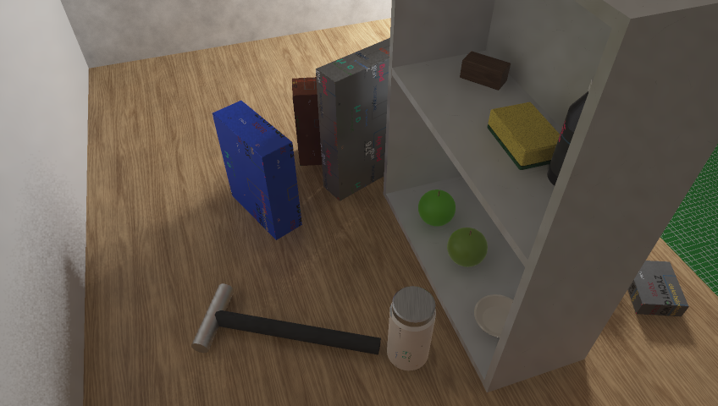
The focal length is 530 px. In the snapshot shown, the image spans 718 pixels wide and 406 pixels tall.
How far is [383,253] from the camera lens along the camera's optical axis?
0.944m

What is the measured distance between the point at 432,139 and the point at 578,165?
1.720 ft

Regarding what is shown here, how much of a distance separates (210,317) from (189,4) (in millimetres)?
878

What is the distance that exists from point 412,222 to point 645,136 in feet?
1.799

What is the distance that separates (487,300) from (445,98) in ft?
1.064

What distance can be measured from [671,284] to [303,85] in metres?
0.720

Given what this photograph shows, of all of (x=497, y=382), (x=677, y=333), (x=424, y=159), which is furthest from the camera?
(x=424, y=159)

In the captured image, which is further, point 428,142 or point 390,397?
point 428,142

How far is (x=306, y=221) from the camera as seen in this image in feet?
3.275

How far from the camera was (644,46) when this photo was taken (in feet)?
1.252

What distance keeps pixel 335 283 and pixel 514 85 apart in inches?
16.79

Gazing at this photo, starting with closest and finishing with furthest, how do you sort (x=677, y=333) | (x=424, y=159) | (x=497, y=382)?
(x=497, y=382)
(x=677, y=333)
(x=424, y=159)

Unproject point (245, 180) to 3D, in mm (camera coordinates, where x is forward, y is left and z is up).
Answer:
(939, 200, 40)

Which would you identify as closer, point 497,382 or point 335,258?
point 497,382

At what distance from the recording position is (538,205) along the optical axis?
0.623 metres

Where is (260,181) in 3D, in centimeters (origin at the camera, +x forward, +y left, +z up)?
(88.0, 16.3, 3.6)

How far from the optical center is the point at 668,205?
555 millimetres

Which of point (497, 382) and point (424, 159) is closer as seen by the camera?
point (497, 382)

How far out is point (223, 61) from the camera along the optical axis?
4.570 ft

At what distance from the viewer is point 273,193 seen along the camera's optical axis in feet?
2.914

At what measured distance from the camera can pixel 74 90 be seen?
1.158 m

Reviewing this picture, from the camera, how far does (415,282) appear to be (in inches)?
35.46

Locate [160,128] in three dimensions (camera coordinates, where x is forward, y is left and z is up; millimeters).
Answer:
(1194, 444, 166)
